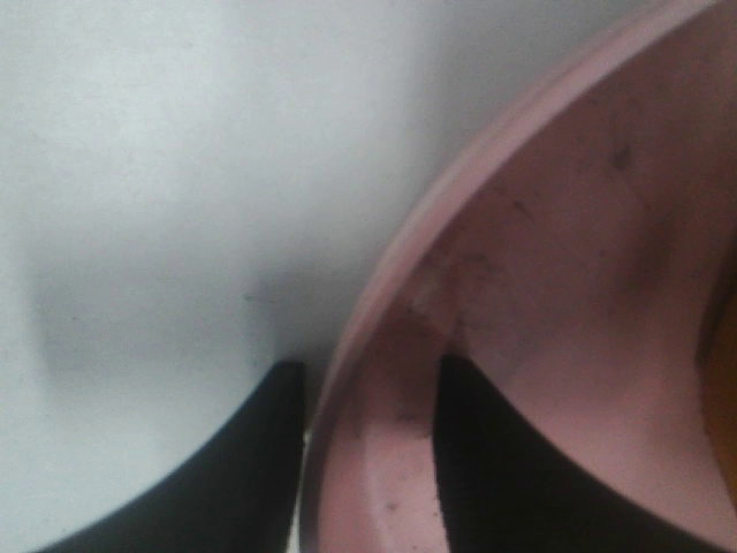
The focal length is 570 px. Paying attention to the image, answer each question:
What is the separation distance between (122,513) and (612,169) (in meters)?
0.087

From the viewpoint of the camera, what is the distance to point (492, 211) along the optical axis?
97 mm

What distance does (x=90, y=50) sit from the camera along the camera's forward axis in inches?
3.67

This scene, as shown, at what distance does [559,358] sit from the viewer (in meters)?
0.112

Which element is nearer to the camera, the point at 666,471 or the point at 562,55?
the point at 562,55

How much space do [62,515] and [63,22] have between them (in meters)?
0.104

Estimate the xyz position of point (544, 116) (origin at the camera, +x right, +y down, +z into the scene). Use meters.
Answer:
(0.028, -0.022, 0.093)

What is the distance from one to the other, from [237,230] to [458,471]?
5.9 centimetres

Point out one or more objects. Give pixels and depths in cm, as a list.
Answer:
- pink plate (576,254): 10.3 cm
- burger (728,379): 11.4 cm

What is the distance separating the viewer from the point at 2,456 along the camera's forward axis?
121 millimetres

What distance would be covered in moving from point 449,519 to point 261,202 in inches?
2.74

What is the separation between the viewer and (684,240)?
4.14 inches

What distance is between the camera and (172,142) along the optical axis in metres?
0.100

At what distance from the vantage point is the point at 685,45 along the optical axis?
9.0 cm

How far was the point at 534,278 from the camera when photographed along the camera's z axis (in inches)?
4.07

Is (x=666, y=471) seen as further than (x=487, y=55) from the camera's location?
Yes

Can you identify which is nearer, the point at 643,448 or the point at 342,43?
the point at 342,43

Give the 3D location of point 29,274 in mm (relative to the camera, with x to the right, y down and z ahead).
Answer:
(-62, 4, 106)
